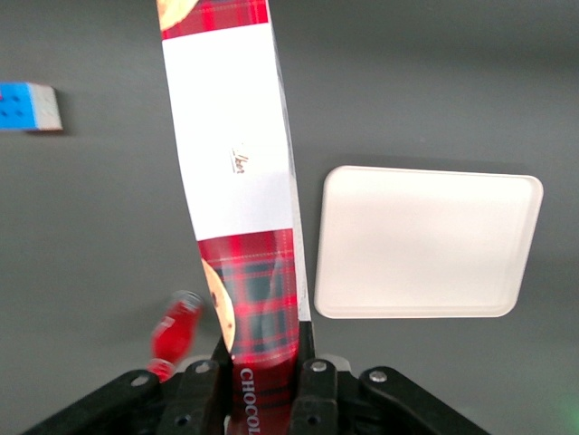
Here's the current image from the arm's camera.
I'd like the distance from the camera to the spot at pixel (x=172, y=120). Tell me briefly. About 0.509 m.
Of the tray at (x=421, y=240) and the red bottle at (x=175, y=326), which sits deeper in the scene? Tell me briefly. The tray is further.
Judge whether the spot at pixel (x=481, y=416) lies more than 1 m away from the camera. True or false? False.
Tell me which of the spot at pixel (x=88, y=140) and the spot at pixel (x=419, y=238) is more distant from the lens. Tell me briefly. The spot at pixel (x=419, y=238) is the farther one.
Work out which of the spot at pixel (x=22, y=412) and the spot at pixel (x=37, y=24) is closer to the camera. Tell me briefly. The spot at pixel (x=37, y=24), I think.
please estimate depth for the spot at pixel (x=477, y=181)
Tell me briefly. Estimated at 0.591 m.
